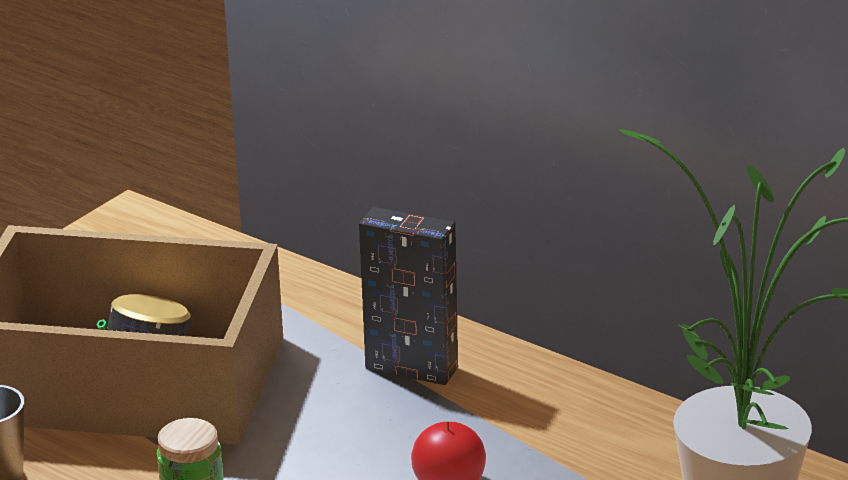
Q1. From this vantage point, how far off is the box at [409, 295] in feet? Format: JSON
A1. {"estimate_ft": 8.0}

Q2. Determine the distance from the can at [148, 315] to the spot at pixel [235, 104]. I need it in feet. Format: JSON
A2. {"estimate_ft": 1.9}

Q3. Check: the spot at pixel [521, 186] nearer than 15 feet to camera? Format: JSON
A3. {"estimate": true}

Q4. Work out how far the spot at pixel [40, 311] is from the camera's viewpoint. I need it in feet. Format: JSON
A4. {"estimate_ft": 8.5}

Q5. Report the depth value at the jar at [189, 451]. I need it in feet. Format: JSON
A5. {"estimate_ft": 7.3}

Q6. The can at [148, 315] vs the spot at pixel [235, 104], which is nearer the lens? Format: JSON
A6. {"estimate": "can at [148, 315]"}

